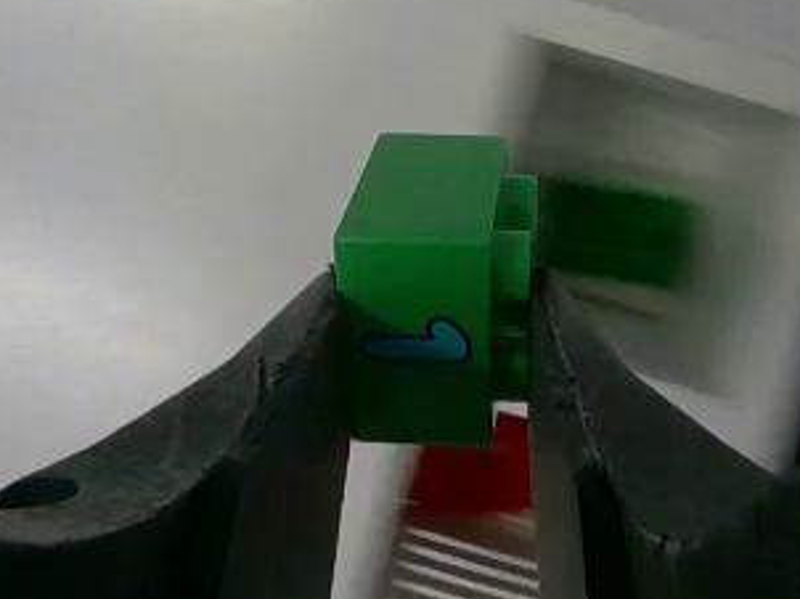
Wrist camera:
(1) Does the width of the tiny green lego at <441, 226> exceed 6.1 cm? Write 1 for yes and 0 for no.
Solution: 0
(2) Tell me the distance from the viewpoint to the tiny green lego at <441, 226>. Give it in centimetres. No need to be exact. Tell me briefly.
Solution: Estimated at 14 cm.
